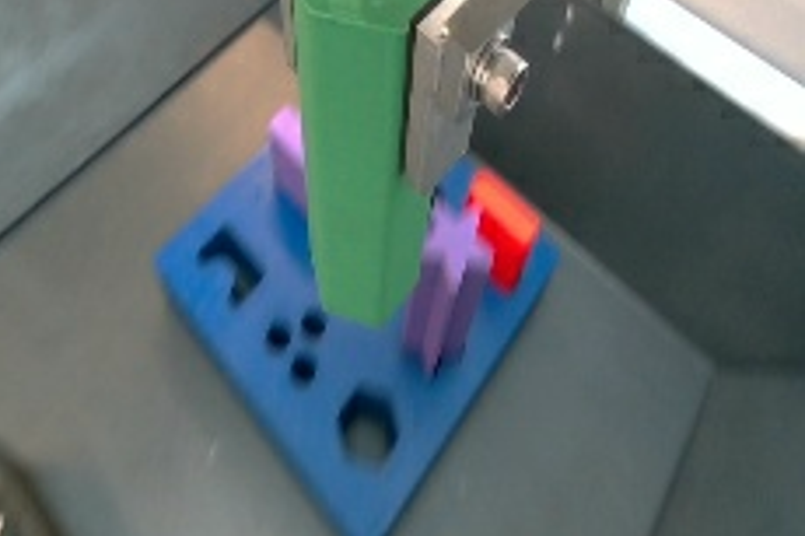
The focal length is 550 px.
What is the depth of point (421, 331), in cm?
37.3
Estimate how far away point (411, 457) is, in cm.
36.5
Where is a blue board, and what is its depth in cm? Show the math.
Location: (435, 439)
Endpoints: (187, 229), (467, 408)
Size in pixels = sqrt((467 - 187)**2 + (408 - 229)**2) = 332 px
True size ~ 23.6 cm
Depth = focal length * true size / size in pixels = 550 * 23.6 / 332 = 39.1 cm
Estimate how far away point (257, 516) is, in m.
0.394
